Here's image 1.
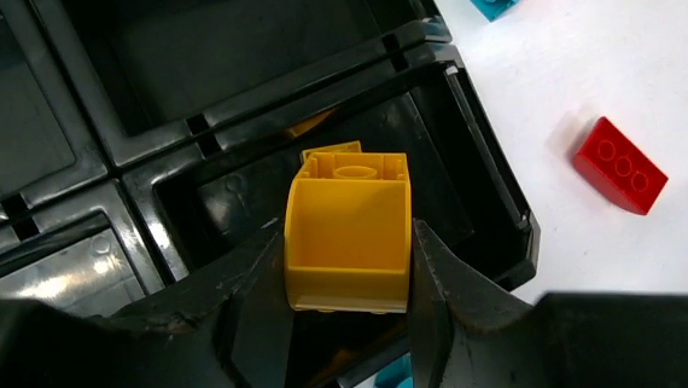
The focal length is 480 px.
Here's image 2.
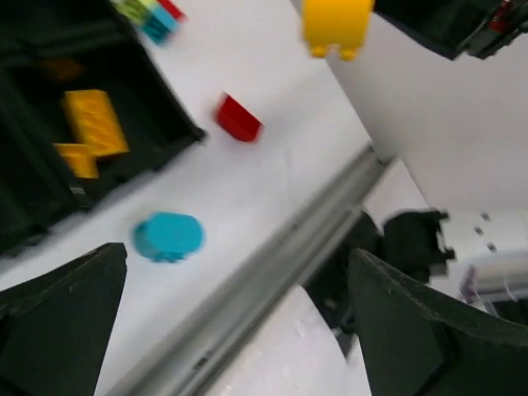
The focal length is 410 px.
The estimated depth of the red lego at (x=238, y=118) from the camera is 0.504 m.
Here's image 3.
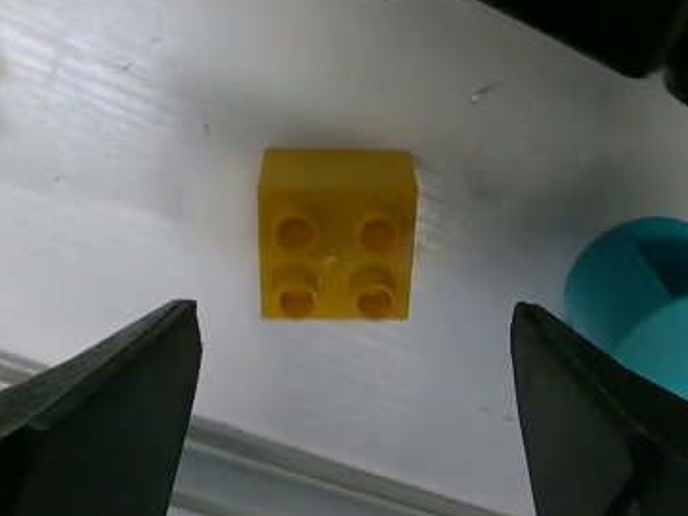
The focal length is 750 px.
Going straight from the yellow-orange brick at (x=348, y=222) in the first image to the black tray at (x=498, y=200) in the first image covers 0.147 m.
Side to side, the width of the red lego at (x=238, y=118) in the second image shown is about 0.037 m.
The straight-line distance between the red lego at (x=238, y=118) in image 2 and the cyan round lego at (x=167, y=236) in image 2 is 0.193 m.
